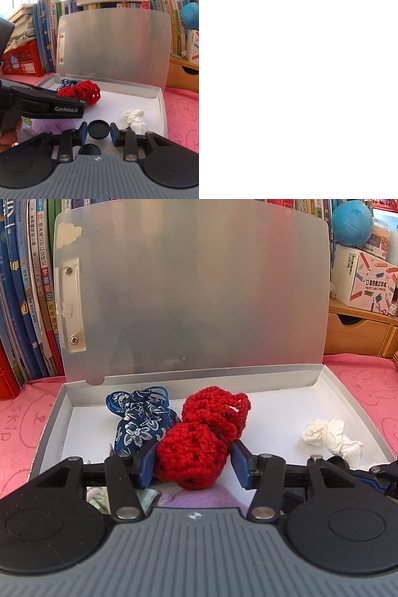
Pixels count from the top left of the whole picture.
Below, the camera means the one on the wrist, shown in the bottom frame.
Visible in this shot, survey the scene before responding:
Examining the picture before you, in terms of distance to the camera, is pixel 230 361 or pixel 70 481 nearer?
pixel 70 481

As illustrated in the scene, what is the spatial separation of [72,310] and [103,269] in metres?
0.053

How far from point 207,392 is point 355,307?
0.307m

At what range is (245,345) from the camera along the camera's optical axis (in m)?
0.252

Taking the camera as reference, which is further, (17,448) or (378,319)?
(378,319)

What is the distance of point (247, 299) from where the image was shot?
0.229 meters

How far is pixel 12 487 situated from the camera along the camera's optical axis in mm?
148

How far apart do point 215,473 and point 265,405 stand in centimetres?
13.0

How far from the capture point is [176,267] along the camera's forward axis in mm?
203

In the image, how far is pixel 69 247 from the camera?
6.58 inches

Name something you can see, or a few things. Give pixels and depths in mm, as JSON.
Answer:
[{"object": "blue floral pouch", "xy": [141, 422], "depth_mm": 174}, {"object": "open grey box", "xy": [52, 420], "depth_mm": 176}, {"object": "box lid", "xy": [193, 300], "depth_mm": 222}]

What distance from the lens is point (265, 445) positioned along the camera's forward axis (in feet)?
0.661

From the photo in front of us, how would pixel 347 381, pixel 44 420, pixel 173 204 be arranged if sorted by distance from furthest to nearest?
1. pixel 347 381
2. pixel 44 420
3. pixel 173 204

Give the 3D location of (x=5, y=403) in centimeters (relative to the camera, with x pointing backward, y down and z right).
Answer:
(-22.3, 1.0, -25.7)

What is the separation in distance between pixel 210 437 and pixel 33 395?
242 mm

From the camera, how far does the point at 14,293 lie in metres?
0.178

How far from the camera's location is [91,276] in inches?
7.40

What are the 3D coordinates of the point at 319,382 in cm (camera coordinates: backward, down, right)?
(-25.8, -1.8, 15.0)
